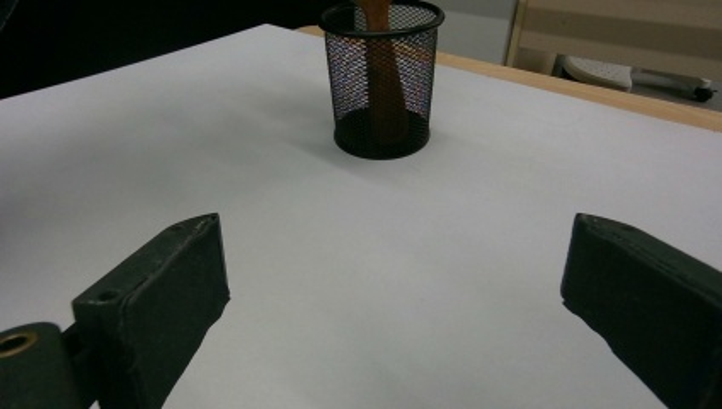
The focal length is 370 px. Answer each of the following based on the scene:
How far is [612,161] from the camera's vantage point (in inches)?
11.09

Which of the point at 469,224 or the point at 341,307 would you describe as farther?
the point at 469,224

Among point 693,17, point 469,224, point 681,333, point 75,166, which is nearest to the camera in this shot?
point 681,333

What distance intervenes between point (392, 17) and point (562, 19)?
1244 mm

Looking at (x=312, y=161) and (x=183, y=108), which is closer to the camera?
(x=312, y=161)

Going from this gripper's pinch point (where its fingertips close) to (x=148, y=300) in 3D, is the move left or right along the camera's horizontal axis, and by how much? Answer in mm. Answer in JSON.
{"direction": "left", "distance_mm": 43}

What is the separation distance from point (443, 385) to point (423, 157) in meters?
0.180

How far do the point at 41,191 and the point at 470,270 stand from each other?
31.5cm

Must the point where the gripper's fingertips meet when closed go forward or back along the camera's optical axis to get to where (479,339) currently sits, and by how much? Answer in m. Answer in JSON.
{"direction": "forward", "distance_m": 0.062}

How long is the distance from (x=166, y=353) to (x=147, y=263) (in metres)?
0.016

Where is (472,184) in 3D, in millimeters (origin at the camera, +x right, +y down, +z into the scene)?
(81, -14, 266)

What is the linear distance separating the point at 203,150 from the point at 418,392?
0.850 ft

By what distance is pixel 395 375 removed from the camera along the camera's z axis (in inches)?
6.42

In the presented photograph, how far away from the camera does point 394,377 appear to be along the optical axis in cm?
16.2

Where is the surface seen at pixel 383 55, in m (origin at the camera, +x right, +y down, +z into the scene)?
(0.016, -0.099, 0.247)

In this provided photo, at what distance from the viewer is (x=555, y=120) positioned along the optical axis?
33.5 cm

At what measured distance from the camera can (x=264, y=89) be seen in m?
0.414

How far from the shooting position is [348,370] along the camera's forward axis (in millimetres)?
166

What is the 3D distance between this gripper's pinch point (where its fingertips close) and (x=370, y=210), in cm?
13.7

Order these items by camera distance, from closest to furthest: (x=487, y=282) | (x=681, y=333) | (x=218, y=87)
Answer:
(x=681, y=333) < (x=487, y=282) < (x=218, y=87)

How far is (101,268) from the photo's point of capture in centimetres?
21.7

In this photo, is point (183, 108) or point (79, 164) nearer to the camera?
point (79, 164)

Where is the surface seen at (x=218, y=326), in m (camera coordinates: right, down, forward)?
(-0.071, 0.061, 0.185)

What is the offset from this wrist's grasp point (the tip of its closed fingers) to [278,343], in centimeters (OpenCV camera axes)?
(-4.8, 6.0, 6.5)

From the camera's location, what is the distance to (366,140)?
289 mm

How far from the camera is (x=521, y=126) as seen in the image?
0.327 m

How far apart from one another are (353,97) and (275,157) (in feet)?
0.272
